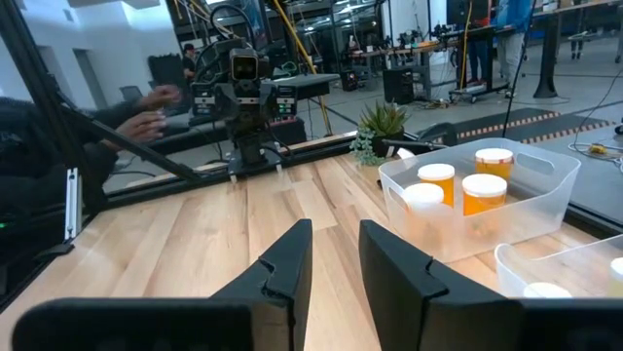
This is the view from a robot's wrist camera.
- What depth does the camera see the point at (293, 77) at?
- I'd estimate 1422 mm.
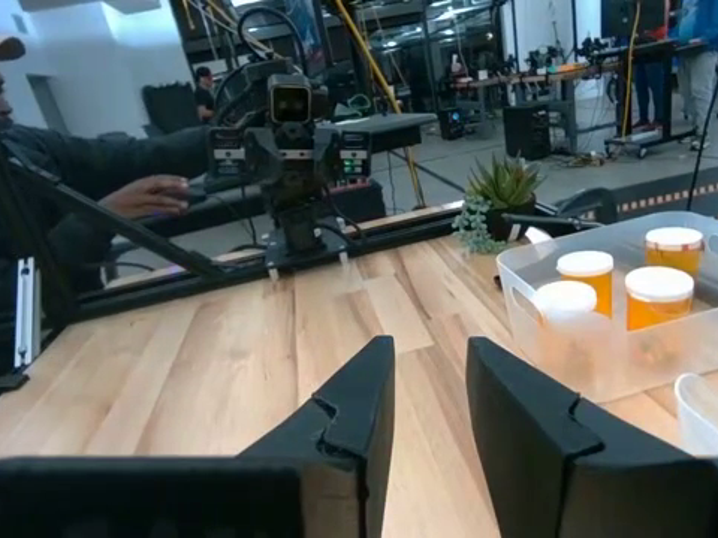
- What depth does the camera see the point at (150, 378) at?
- I'd estimate 521 mm.
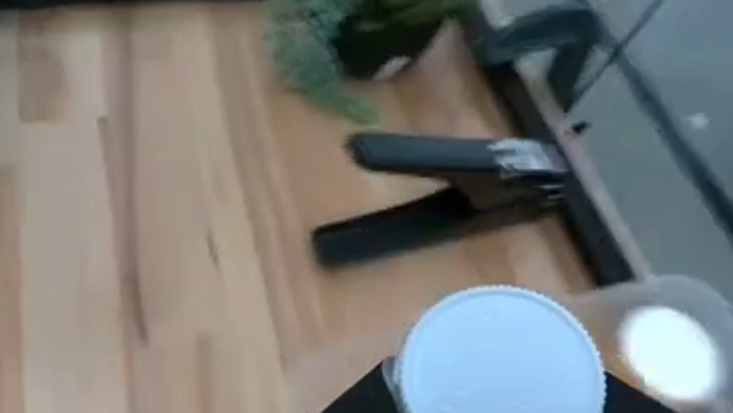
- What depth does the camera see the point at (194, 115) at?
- I'd estimate 416 mm.
